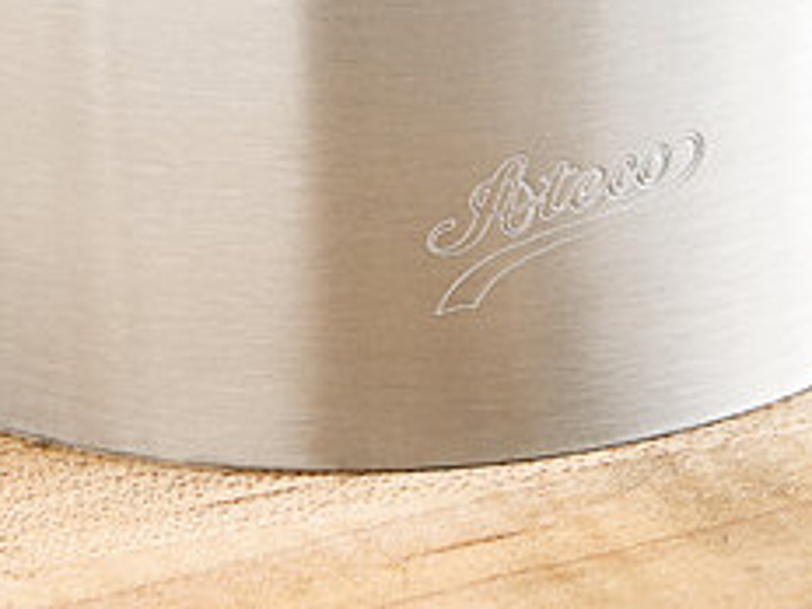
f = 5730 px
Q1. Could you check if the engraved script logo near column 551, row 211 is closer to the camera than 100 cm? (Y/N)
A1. Y

